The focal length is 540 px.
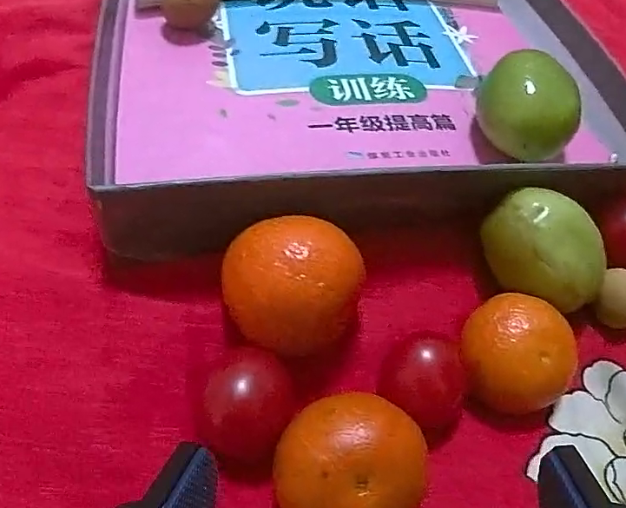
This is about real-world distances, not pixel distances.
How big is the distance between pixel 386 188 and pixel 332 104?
0.067m

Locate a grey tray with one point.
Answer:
(106,81)

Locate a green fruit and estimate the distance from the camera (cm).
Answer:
(527, 105), 18.3 cm

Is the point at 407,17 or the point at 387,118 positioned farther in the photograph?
the point at 407,17

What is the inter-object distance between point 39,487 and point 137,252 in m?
0.077

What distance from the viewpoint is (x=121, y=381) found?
145mm

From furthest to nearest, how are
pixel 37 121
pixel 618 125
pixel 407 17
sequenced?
pixel 407 17 > pixel 618 125 > pixel 37 121

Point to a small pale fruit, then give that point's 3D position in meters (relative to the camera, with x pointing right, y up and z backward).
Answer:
[620,299], at (0.112, -0.015, -0.172)

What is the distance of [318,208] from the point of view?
0.535ft

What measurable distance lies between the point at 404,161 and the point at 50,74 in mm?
160

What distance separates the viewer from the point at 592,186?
0.599 ft

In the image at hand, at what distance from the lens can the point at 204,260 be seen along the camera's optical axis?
16.9 cm

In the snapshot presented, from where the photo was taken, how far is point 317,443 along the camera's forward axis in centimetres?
12.3

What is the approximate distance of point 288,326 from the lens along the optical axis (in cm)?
14.1

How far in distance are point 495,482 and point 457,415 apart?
0.024 metres

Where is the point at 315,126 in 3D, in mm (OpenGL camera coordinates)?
(0, 49, -203)

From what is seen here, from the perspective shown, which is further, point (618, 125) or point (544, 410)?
point (618, 125)

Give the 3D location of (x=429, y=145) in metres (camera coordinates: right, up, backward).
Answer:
(0.045, 0.043, -0.205)

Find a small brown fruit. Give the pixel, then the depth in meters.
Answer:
(189, 0), 0.215 meters

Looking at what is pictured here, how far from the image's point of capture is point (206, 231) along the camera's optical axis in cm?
16.1

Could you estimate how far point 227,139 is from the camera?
0.194 meters
